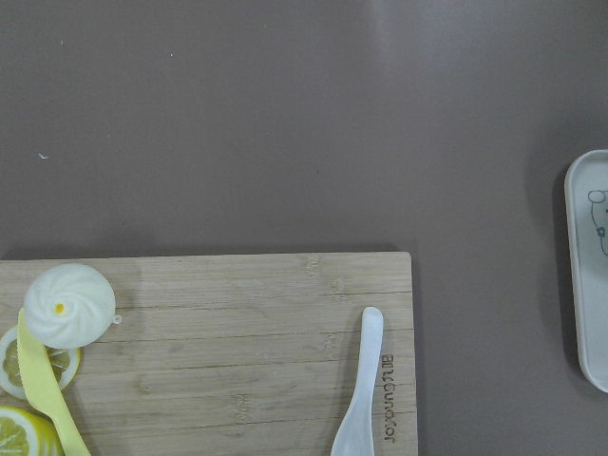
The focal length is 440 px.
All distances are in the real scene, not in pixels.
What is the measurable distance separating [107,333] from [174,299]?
0.178ft

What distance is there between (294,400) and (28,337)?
0.664 ft

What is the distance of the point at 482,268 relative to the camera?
397 millimetres

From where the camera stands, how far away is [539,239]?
406 millimetres

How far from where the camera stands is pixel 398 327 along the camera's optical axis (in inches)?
14.41

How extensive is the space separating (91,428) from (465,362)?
1.011 ft

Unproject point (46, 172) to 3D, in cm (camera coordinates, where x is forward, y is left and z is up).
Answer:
(34.8, 20.4, 4.6)

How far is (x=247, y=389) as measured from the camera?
34.5cm

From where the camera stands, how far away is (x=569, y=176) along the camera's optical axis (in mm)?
402

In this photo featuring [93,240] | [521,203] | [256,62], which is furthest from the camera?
[521,203]

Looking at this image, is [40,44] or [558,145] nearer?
[40,44]

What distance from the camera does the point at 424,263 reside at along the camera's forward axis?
38.9 cm

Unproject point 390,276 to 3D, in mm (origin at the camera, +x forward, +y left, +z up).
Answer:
(368, -72, -39)

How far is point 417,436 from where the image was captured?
36.1cm

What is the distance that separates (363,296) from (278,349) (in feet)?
0.264

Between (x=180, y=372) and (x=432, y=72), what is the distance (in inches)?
13.18

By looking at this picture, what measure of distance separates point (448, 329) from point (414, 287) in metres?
0.048

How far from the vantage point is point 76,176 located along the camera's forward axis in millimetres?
352

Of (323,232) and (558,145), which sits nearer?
(323,232)

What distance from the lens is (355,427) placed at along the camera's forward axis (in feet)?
1.126

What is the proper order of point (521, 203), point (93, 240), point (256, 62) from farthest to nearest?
point (521, 203) > point (256, 62) > point (93, 240)

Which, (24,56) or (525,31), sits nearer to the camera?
(24,56)

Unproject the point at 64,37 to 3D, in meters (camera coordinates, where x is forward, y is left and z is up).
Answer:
(0.357, 0.195, 0.157)
